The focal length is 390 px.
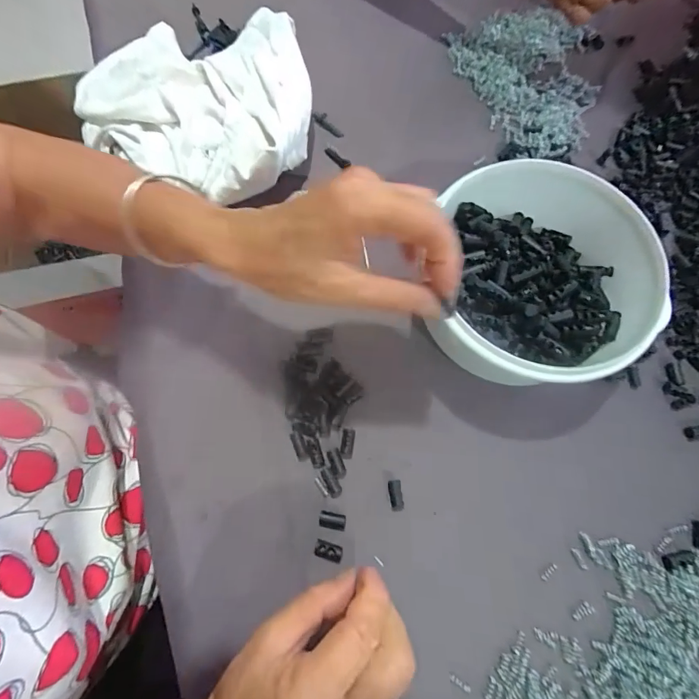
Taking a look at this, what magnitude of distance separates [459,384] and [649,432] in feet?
0.48

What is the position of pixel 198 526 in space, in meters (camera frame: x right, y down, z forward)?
(-0.107, 0.127, 0.281)

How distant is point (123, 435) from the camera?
13.01 inches

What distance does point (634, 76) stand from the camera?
1.364 ft

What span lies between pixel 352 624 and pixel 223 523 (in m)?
0.13

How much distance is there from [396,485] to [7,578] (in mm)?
226

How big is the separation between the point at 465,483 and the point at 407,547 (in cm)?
6.3

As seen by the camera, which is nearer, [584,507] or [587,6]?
[584,507]

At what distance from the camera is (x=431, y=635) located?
0.848ft

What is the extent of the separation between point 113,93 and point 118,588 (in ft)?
1.39

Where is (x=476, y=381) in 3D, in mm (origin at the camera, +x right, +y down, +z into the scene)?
(100, 25, 309)

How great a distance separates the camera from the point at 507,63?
0.39 m

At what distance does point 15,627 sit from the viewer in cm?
19.7

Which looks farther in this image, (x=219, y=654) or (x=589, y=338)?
(x=589, y=338)

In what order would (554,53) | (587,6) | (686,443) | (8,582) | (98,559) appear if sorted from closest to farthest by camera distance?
(8,582) < (98,559) < (686,443) < (587,6) < (554,53)

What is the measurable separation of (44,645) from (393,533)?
210 millimetres

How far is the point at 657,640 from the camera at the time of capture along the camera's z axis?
0.840ft

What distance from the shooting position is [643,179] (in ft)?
1.18

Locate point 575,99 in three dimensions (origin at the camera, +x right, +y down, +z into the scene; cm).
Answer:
(22.9, -25.4, 39.9)

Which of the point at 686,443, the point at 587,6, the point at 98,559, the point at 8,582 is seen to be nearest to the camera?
the point at 8,582

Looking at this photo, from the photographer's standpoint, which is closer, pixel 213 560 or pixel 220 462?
pixel 213 560

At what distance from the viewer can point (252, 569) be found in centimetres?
26.9

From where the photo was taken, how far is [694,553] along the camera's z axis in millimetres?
274
